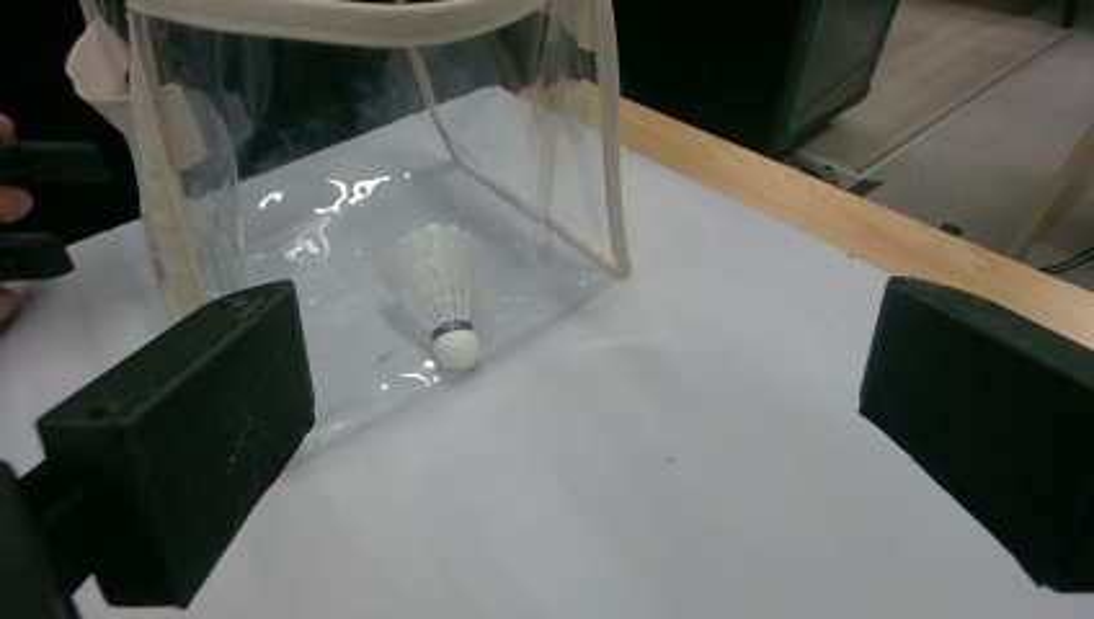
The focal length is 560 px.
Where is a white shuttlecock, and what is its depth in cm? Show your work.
Location: (434, 254)
Edges: (398, 297), (470, 297)
Span in the image = 470 − 398 = 72 px
Real span ≈ 4.3 cm
Depth = focal length × real span ÷ span in the image = 560 × 4.3 ÷ 72 = 33.4 cm
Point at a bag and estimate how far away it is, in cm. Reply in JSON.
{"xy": [375, 143], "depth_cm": 52.4}
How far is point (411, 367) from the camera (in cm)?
32.5
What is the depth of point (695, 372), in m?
0.312
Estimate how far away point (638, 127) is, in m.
0.557
